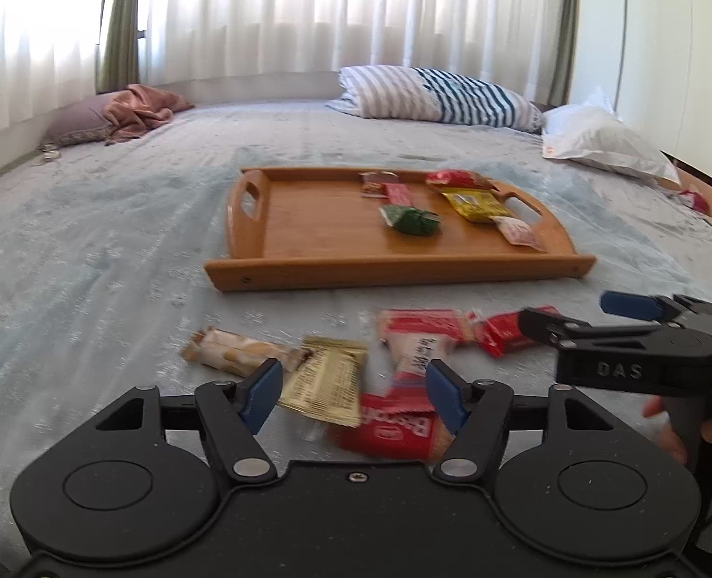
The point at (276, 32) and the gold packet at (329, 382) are 1.715 m apart.
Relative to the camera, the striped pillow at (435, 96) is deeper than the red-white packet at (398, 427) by 1.021 m.
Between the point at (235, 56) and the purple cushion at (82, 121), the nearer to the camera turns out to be the purple cushion at (82, 121).
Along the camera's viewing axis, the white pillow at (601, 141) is 0.845 m out.
